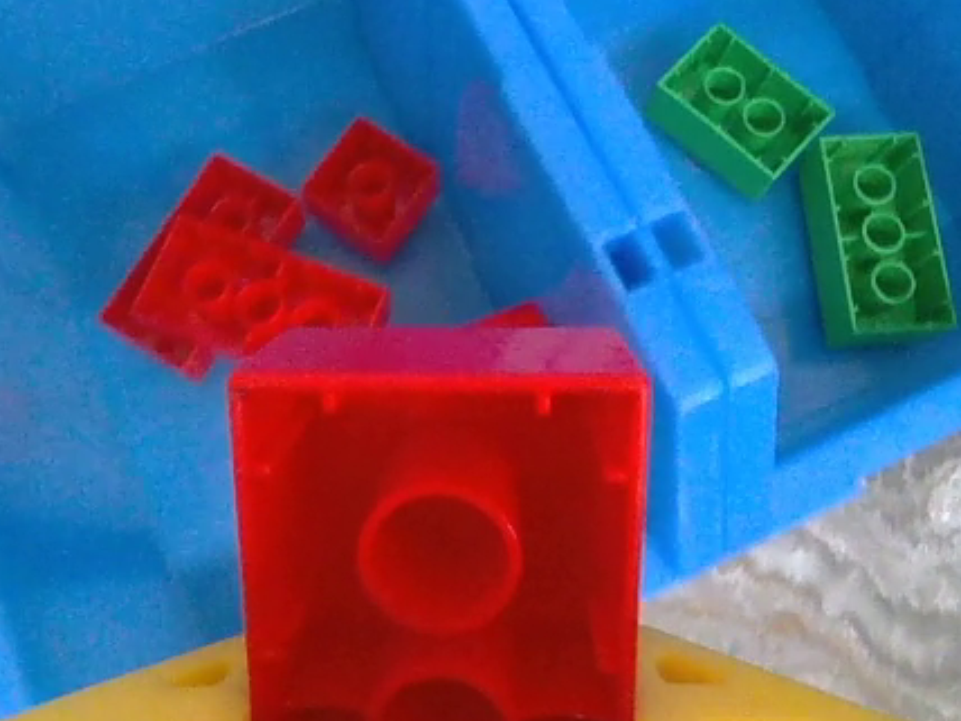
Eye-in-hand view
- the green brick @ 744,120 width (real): 4.9 centimeters
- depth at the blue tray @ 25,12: 25.8 centimeters
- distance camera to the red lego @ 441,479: 6.6 centimeters
